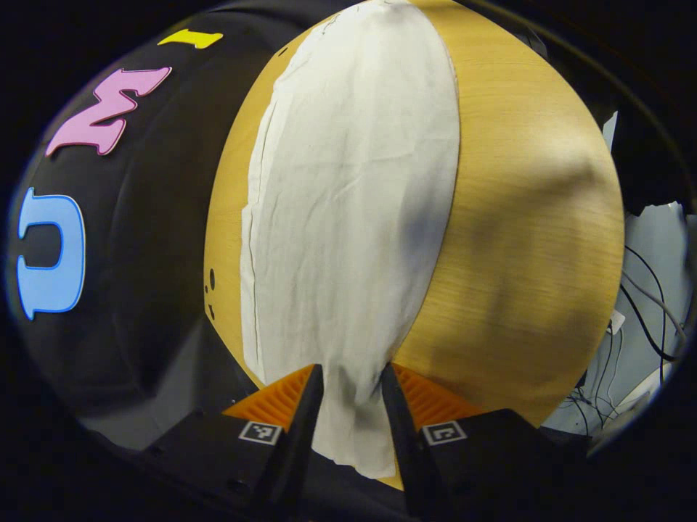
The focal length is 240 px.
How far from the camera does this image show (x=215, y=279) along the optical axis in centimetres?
49.0

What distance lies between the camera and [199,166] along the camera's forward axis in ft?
1.74

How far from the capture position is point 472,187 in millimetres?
106

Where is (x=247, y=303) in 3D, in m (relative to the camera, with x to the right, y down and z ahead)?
(-0.149, 0.070, 0.314)

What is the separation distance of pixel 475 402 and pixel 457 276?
0.09 m

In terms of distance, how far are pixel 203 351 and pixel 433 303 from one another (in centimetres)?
69.0

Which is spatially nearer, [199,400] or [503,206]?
[503,206]

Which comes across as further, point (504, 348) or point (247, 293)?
point (247, 293)

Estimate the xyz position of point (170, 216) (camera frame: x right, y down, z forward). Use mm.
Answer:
(-484, -139, 484)

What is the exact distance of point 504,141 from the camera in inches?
3.49

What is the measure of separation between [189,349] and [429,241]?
72.0 centimetres

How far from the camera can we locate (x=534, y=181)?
0.08m

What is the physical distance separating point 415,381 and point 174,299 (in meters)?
0.67

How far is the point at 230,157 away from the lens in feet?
1.57

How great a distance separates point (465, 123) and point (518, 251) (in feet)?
0.30

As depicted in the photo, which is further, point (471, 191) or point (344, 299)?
point (344, 299)

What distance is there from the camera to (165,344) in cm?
47.2

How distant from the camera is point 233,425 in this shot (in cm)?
6.1

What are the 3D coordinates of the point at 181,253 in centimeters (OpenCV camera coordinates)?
(-47.0, -2.6, 53.4)

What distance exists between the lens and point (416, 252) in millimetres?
130

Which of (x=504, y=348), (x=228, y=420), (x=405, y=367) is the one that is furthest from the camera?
(x=405, y=367)

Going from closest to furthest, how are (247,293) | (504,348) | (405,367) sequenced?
(504,348)
(405,367)
(247,293)

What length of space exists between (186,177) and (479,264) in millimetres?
720
